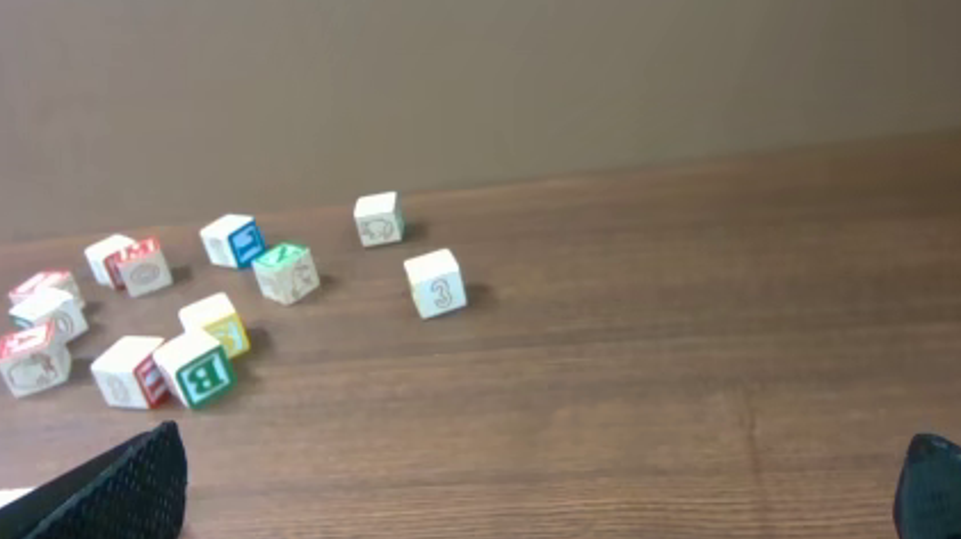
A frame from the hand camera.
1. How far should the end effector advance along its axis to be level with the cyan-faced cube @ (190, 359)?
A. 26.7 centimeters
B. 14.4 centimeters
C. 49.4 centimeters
A
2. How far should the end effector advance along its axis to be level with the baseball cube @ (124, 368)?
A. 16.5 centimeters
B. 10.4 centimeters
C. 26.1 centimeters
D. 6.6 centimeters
C
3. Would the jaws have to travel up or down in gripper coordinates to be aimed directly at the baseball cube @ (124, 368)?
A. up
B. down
B
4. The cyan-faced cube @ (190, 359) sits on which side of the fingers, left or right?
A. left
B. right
A
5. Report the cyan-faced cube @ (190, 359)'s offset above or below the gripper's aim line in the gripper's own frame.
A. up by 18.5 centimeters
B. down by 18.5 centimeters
B
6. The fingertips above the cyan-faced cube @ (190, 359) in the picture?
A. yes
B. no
B
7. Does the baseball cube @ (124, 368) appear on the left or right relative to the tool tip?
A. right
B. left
B
